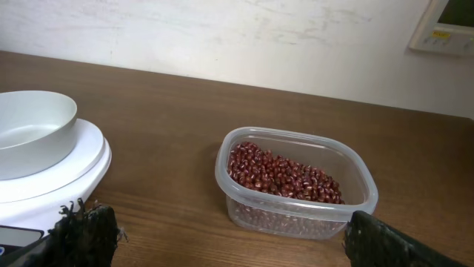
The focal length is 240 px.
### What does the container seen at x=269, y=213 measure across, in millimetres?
That'd be about 153 mm.

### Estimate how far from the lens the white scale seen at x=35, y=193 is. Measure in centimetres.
23.6 cm from the camera.

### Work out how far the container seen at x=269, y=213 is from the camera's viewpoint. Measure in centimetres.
About 23.0 cm from the camera.

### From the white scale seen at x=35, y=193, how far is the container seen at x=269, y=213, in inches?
About 9.1 in.

